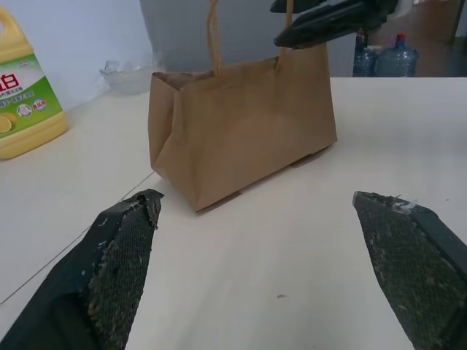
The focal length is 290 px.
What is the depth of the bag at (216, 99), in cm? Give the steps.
Physical size ~ 20.7 cm
Edge pixels: (149, 133), (325, 45)
Size in pixels = sqrt((325 - 149)**2 + (133 - 45)**2) = 197 px
Distance = focal length * physical size / size in pixels = 290 * 20.7 / 197 = 30.5 cm
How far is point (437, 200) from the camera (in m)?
0.28
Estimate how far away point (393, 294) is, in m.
0.08
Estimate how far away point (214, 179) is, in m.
0.30
